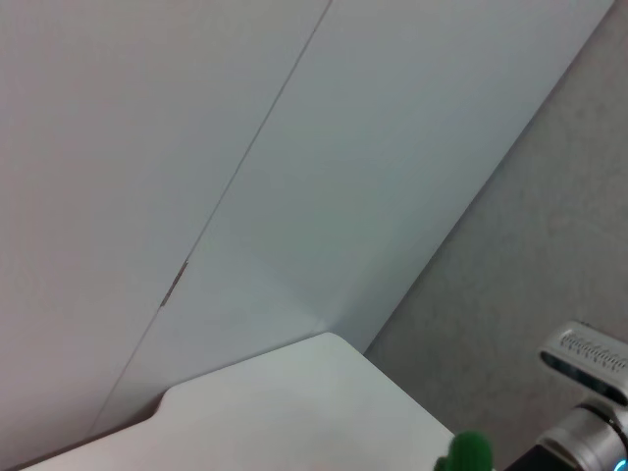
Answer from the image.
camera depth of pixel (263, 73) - 40.0 cm.
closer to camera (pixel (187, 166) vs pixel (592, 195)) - Pixel (187, 166).
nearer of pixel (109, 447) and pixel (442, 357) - Pixel (109, 447).
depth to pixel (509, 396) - 111.4 cm.
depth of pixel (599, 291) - 102.5 cm.
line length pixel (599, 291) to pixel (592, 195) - 16.4 cm.
